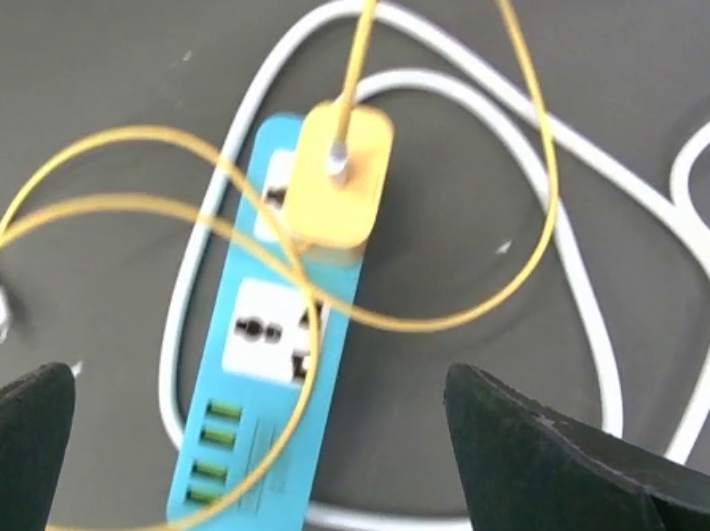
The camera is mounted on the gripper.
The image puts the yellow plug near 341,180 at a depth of 0.18 m.
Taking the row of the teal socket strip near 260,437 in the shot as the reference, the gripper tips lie above it.
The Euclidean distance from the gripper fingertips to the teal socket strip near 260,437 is 0.08 m.
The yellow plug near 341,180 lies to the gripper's right.
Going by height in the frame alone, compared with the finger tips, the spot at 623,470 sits lower.
